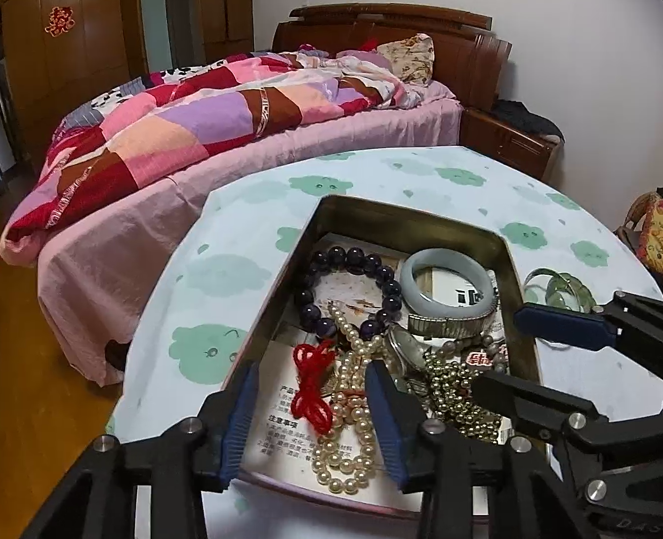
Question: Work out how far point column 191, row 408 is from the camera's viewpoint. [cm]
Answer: ~13.9 centimetres

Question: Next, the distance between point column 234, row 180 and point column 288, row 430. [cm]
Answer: ~71.8 centimetres

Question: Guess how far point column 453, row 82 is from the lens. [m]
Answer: ~1.402 metres

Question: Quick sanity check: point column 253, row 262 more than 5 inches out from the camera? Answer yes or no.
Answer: yes

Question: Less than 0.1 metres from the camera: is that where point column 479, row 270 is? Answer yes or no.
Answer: no

